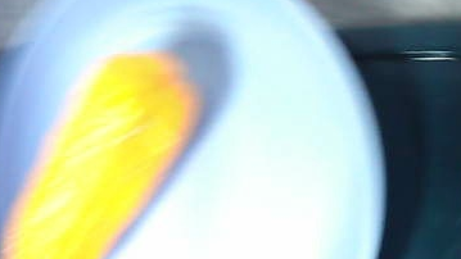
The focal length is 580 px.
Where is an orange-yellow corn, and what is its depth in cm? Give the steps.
Pixel: (104, 162)
Endpoints: (46, 146), (142, 208)
Size in the image = √((142 - 46)² + (208 - 146)²) = 114 px
Actual size ≈ 4.7 cm
Depth = focal length × actual size / size in the image = 580 × 4.7 / 114 = 23.9 cm
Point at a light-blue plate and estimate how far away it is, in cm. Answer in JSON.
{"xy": [256, 242], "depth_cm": 23.4}
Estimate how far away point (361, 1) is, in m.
0.212
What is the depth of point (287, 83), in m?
0.217
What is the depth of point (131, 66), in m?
0.214
